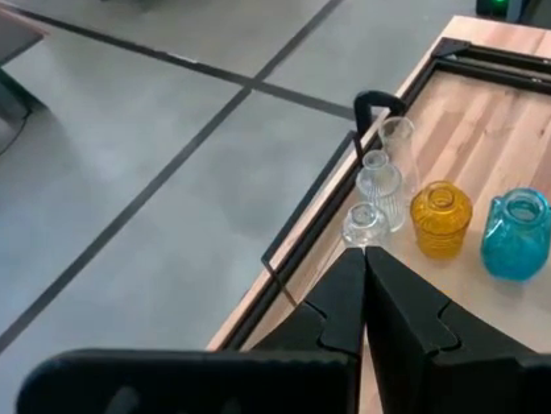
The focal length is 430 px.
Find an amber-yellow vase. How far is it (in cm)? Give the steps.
Position in the image: (440, 205)
Opposite edges: (411, 220), (469, 220)
Size in pixels = 469 - 411 = 58 px
Physical size ~ 6.7 cm
Distance from the camera = focal length * physical size / size in pixels = 430 * 6.7 / 58 = 49.7 cm
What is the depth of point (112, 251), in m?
1.840
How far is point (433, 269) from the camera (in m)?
0.550
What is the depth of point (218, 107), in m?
2.318
